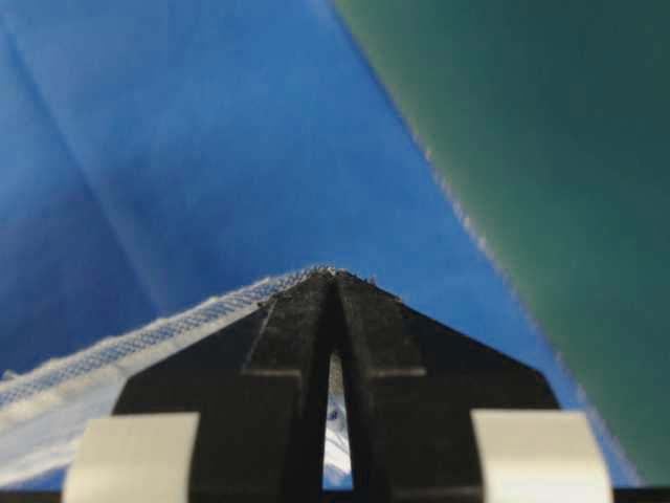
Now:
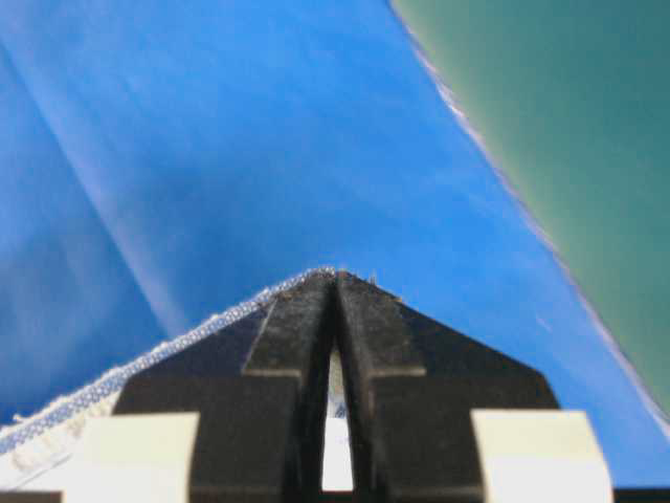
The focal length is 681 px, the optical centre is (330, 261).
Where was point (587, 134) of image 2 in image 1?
[574, 234]
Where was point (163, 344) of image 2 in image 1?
hidden
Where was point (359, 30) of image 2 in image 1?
[374, 148]
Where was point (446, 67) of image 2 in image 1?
[449, 178]
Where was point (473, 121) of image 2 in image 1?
[473, 223]
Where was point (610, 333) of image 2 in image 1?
[600, 410]
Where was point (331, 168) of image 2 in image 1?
[351, 266]
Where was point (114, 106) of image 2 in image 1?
[167, 216]
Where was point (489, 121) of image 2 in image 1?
[487, 223]
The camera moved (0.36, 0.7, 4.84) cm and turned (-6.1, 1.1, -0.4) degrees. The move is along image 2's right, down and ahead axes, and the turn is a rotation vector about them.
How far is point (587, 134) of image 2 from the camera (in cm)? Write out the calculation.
Match in image 1: (574, 234)
Lens distortion: small
Corrected for the turn = (574, 234) rotated by (6.1, -1.1, 0.4) degrees = (562, 163)
Parallax in y = 163 - 134 = 29 px
Pixels from centre = 163 - 261 = -98 px
Depth = (focal length × move down - pixels from centre × move ahead) / parallax = (681 × 0.7 - (-98) × 4.84) / 29 = (476.7 - (-474.32)) / 29 = 951.02 / 29 = 32.8 cm
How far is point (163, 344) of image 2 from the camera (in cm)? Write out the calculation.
Match in image 1: hidden, so can't triangulate
Depth by eye ≈ 28.0 cm
